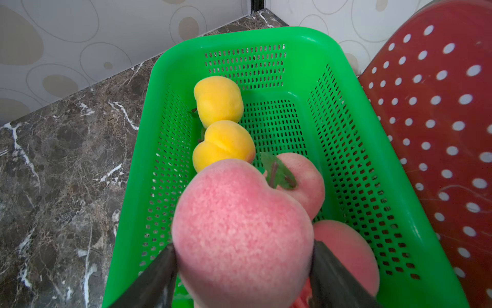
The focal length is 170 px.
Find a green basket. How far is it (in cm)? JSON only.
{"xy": [310, 114], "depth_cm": 29.5}
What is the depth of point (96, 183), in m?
0.28
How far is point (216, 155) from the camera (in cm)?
20.1
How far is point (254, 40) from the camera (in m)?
0.26
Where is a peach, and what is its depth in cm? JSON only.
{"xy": [243, 235], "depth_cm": 7.2}
